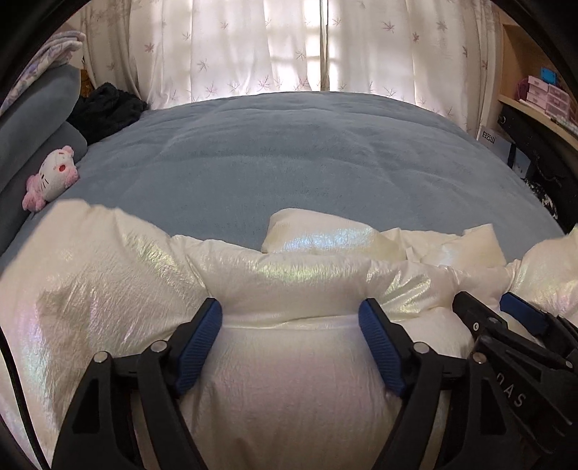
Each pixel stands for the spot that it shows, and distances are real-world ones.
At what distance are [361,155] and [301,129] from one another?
0.484 feet

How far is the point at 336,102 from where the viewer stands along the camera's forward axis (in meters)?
0.64

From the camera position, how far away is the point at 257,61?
2.511 ft

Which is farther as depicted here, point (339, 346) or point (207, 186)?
point (207, 186)

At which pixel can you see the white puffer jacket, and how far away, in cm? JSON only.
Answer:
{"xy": [289, 380], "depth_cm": 8.2}

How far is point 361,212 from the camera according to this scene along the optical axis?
23.7 centimetres

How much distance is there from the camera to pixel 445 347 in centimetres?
8.6

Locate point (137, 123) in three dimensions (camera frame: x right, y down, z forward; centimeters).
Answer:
(-64.9, -52.4, 68.9)

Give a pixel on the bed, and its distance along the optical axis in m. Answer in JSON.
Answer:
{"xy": [307, 152], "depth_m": 0.339}

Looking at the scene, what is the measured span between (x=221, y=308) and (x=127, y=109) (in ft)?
3.86

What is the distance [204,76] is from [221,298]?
1161 millimetres

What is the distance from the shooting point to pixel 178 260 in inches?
4.73

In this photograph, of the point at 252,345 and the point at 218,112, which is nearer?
the point at 252,345

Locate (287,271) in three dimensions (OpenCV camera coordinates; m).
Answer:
(0.000, 0.013, 0.107)

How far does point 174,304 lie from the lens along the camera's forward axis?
109 millimetres

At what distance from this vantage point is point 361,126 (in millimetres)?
435

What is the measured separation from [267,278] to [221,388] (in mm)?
56

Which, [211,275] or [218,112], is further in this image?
[218,112]

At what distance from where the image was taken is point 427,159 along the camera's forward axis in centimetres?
33.9

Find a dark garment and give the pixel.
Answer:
(105, 109)
